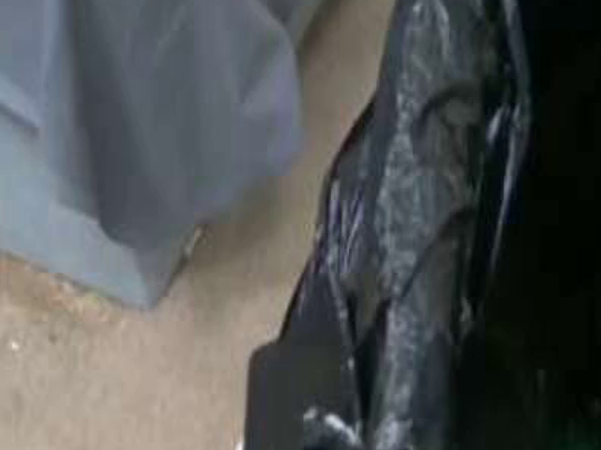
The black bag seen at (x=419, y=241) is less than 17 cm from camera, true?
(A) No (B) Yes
B
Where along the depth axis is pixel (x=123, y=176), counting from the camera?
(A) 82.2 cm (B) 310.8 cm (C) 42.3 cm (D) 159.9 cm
C
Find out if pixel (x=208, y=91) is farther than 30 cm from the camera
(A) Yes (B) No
A
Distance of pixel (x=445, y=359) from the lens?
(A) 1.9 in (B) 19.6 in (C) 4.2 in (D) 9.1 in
C
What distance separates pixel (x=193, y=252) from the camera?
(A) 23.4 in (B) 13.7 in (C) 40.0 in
A
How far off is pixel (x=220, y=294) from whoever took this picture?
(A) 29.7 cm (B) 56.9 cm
B
